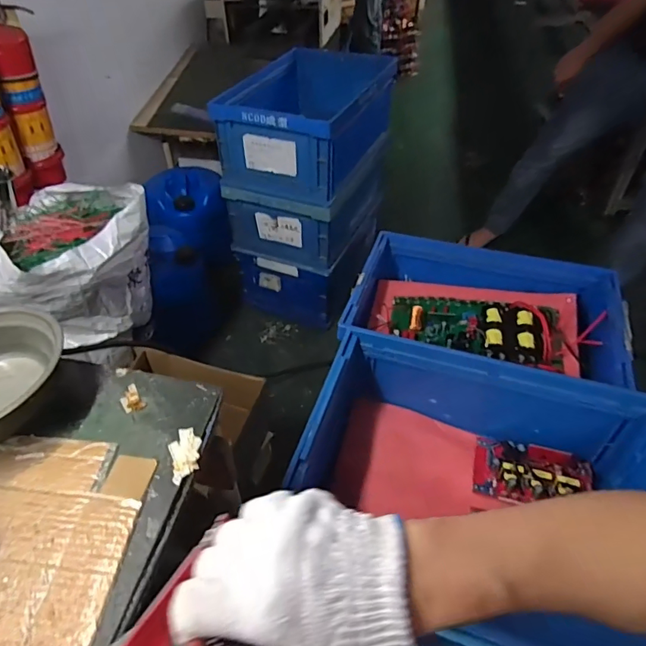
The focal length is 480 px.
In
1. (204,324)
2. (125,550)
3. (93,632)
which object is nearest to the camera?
(93,632)

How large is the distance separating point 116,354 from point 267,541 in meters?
0.982

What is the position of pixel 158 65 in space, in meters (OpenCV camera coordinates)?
(-0.676, -1.055, 1.885)

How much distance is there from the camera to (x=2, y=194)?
3.198 ft

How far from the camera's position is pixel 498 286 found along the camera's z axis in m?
1.223

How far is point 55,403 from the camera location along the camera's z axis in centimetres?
53.6

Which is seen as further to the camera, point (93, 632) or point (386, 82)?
point (386, 82)

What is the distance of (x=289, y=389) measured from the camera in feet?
4.987

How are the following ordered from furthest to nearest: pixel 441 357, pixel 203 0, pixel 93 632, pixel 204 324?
1. pixel 203 0
2. pixel 204 324
3. pixel 441 357
4. pixel 93 632

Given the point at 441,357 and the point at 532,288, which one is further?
the point at 532,288

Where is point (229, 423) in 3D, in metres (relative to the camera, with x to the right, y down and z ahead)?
(-0.211, 0.223, 1.056)

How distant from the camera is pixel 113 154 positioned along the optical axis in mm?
1784

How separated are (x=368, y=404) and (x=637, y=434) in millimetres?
447

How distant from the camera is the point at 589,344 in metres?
1.024

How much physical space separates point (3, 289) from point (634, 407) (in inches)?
44.32

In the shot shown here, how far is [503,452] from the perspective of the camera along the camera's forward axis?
3.050 ft

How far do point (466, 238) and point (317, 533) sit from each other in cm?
192.0

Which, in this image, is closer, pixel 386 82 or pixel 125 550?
pixel 125 550

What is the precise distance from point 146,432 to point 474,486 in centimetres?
62.5

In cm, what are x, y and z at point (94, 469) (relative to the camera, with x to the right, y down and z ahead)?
(-23.4, 15.0, 47.8)

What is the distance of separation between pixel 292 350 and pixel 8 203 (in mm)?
920

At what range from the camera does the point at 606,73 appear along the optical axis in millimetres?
1280

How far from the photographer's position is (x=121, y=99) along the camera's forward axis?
1.725m
